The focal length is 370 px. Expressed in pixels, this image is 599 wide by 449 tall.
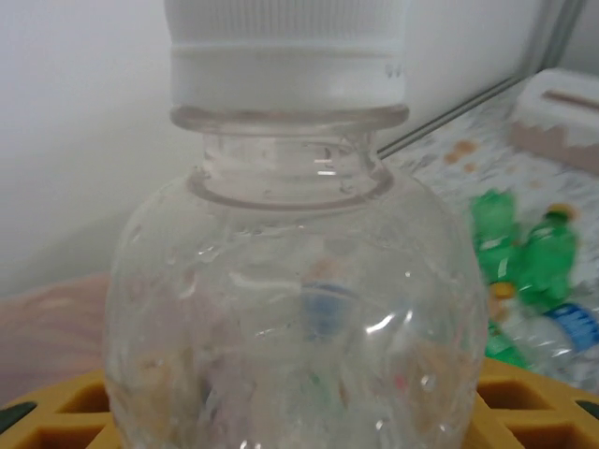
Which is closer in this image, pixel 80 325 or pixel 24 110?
pixel 80 325

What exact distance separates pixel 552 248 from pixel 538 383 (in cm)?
51.5

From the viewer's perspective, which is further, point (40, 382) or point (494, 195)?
point (494, 195)

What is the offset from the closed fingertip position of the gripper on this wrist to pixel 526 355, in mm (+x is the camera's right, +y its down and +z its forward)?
(291, 132, 370)

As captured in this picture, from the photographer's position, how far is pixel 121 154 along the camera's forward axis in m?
0.501

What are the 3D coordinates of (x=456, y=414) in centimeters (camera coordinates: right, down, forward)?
(2.7, 3.2, 6.2)

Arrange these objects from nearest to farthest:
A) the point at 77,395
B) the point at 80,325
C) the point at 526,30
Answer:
the point at 77,395, the point at 80,325, the point at 526,30

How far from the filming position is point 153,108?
48.2 centimetres

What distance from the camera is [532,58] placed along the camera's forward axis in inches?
32.14

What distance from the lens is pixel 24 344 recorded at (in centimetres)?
30.7

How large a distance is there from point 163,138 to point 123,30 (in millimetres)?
145

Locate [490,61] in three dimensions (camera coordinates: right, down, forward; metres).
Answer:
(0.418, -0.349, 0.780)

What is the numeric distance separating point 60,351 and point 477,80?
2.889 feet

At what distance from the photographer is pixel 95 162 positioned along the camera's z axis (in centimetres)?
49.0

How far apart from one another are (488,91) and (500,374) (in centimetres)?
89.1

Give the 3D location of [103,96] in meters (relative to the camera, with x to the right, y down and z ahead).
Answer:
(-0.233, -0.155, 0.443)

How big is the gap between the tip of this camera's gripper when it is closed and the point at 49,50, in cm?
45.2

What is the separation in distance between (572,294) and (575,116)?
28.3 centimetres

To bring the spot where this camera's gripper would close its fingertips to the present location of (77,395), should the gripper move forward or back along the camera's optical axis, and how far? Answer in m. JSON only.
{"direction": "back", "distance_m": 0.027}

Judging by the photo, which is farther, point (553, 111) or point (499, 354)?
point (553, 111)

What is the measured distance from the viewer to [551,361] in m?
0.454

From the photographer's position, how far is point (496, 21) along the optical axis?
0.708 metres

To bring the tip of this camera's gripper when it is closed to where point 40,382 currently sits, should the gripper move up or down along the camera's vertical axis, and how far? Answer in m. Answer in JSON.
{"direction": "down", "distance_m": 0.110}

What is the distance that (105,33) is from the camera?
40.1 centimetres

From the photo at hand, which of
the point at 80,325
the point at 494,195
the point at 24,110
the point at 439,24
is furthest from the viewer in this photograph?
the point at 439,24

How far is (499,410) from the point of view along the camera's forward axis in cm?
6.0

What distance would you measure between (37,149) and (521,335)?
658 millimetres
